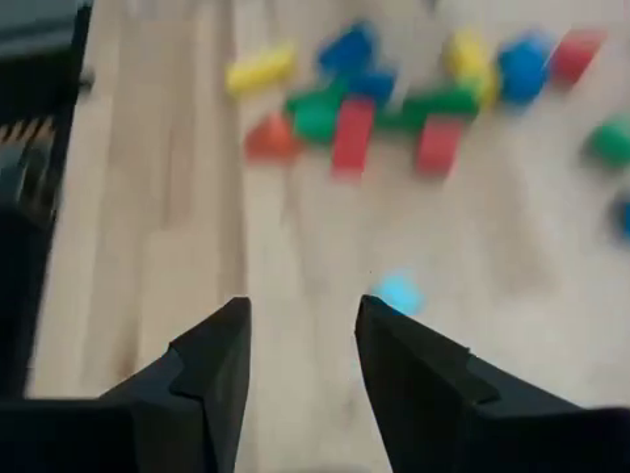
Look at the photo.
If the picture were mirrored vertically, on which side of the yellow block at column 256, row 72 would the green block at column 624, row 138 show up, left or right?
right
To shift the view from the yellow block at column 256, row 72 toward the green block at column 624, row 138, should the camera pan right or left?
right
